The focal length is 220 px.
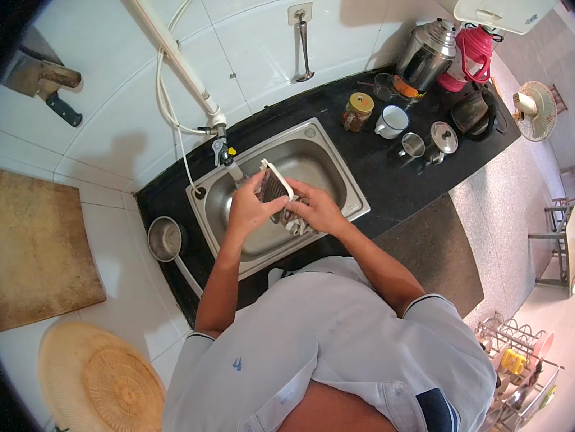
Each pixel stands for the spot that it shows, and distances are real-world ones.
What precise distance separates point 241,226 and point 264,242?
0.43m

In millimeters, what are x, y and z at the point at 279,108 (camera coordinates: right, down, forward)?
(-31, -349, 659)

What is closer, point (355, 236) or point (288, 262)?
point (355, 236)

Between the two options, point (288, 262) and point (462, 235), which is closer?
point (288, 262)

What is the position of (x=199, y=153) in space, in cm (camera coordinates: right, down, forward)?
(-30.3, -21.0, 68.7)

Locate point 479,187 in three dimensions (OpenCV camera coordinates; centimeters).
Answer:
(145.0, -23.3, 119.6)

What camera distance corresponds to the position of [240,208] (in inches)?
15.97

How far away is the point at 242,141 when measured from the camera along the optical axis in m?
0.71

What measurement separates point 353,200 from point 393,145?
26.1cm

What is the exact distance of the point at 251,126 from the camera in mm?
681

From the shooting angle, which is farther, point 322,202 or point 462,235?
point 462,235

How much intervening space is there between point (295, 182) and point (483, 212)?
5.343 ft

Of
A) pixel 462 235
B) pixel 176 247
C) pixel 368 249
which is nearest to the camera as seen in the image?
pixel 368 249

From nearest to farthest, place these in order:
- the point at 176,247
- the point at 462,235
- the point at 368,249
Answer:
1. the point at 368,249
2. the point at 176,247
3. the point at 462,235

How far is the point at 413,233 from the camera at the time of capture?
1239mm

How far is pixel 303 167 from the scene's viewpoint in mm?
801

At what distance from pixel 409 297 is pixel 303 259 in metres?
0.41

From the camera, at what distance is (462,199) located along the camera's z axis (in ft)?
4.03

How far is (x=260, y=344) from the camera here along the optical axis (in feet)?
0.81

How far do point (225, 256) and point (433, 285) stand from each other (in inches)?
56.40

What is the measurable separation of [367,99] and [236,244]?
515mm

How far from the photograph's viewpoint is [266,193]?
1.697 feet

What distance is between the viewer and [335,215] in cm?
41.6
